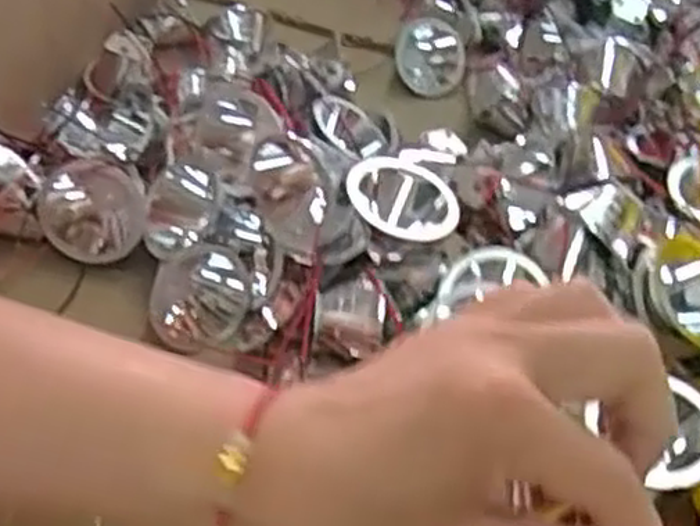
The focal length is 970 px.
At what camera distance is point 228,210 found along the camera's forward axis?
408mm

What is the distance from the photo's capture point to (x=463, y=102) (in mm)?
553

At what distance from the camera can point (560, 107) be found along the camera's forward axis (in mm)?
462

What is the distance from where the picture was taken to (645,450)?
0.27 m

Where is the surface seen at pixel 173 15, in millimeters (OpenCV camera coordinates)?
(-93, -132, 514)

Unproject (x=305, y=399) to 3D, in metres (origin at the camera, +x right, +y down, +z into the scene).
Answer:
(-0.012, 0.037, 0.273)

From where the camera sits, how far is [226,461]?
0.26 meters

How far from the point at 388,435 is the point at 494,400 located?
29 millimetres

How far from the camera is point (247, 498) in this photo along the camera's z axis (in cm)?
25.7

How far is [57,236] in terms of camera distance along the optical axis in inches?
15.86

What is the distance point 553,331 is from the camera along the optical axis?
0.27 metres

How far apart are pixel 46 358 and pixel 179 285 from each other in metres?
0.13

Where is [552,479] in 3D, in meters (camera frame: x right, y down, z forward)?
(0.050, 0.053, 0.245)

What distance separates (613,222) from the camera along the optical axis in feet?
1.23
